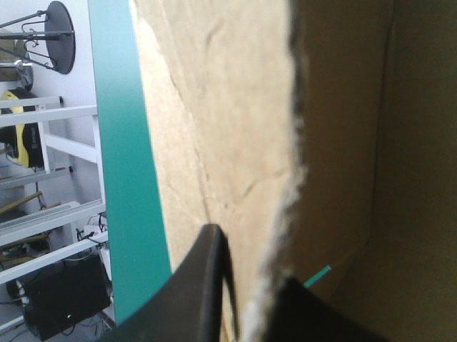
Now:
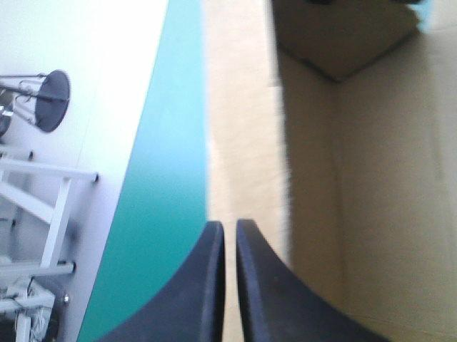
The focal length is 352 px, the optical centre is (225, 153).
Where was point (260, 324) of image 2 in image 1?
on the gripper
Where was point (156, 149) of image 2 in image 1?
[105, 59]
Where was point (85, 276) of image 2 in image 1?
hidden
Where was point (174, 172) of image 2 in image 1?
[130, 82]
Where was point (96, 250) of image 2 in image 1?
hidden
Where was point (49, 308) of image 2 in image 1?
hidden
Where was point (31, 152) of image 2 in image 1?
[60, 97]
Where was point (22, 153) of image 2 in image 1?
[52, 101]
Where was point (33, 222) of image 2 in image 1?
[85, 165]
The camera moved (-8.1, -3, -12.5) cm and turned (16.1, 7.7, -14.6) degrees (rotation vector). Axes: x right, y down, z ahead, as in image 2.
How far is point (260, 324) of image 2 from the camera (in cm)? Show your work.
Same point in image 1: it moves with the camera, so can't triangulate
Estimated depth ~ 6.3 cm
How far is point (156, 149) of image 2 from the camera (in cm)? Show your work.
Same point in image 1: (105, 59)
Lens distortion: small
Corrected for the turn = (105, 59) rotated by (-16.1, -7.7, 14.6) degrees = (73, 124)
Shift in x = 73 - 156 = -83 px
Pixels from centre = 73 - 225 = -152 px
Depth = (focal length * move right - pixels from centre * move ahead) / shift = (352 * (-8.1) - (-152) * (-12.5)) / (-83) = (-2851.2 - 1900) / (-83) = -4751.2 / (-83) = 57.2 cm
